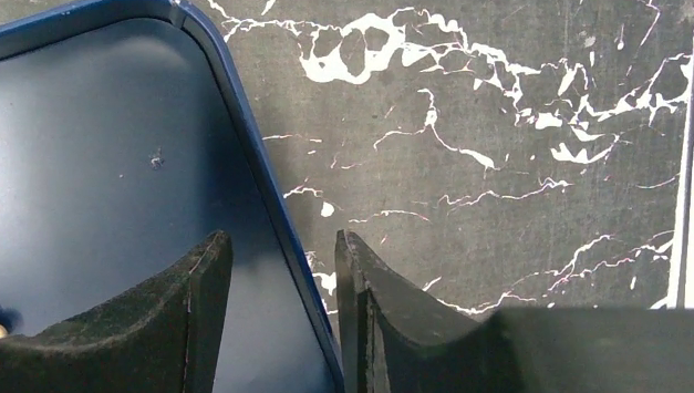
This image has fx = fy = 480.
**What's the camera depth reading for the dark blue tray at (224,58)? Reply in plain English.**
The camera is 16.0 cm from the dark blue tray at (224,58).

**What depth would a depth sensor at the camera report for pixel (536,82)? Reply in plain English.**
Looks like 21.8 cm.

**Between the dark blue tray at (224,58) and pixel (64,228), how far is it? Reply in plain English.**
Just about 8.0 cm.

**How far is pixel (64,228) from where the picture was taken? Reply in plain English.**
That's 15.7 cm.

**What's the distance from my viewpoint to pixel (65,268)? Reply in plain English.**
About 16.0 cm.

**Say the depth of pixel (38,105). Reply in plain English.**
The camera is 14.6 cm from pixel (38,105).

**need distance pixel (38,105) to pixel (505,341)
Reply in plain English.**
Somewhere around 16.2 cm.

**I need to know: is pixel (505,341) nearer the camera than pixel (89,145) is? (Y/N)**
Y

